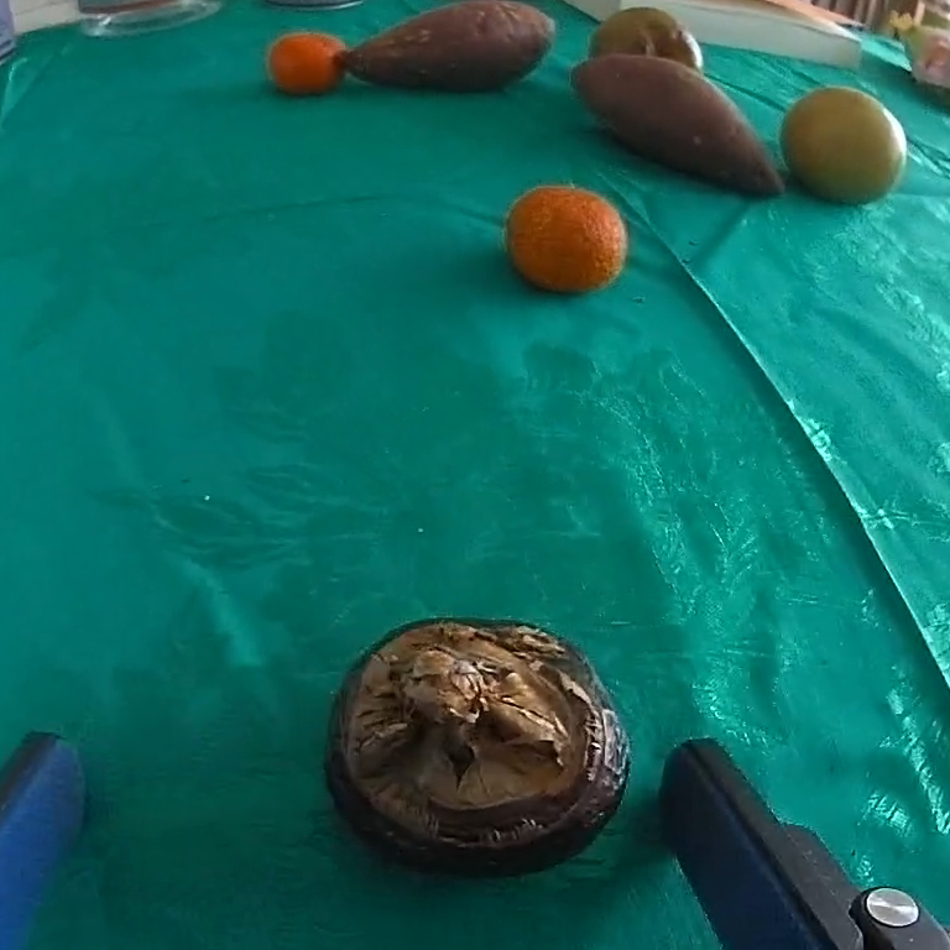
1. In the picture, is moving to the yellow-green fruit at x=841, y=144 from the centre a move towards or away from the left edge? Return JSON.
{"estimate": "away from"}
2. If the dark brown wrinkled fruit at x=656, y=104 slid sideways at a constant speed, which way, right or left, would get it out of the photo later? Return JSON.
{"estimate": "left"}
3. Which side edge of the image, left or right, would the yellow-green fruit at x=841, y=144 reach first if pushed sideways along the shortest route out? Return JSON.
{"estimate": "right"}
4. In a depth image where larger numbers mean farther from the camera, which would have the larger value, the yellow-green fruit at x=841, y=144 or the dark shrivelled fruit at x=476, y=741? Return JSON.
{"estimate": "the yellow-green fruit"}
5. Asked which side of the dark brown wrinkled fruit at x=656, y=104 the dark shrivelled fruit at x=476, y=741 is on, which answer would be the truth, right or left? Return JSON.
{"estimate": "left"}
